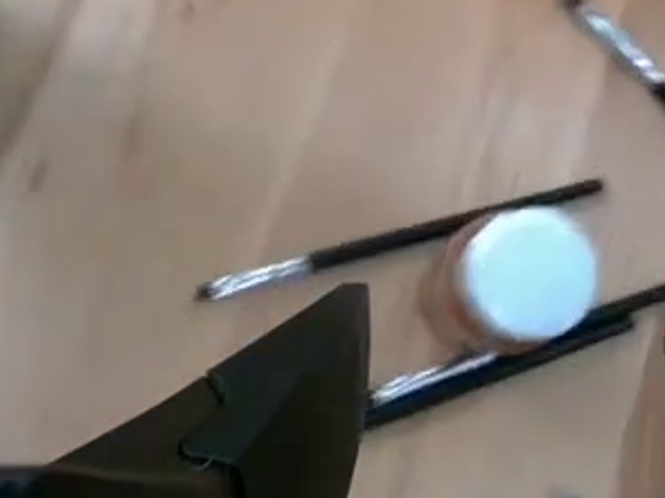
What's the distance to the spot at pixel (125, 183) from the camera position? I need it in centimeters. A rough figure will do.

25

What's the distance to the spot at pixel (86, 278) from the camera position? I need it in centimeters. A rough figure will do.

25

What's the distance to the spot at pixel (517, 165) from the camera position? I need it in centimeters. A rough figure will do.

25

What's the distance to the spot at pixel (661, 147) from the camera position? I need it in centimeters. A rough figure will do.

25

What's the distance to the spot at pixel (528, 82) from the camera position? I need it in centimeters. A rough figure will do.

25

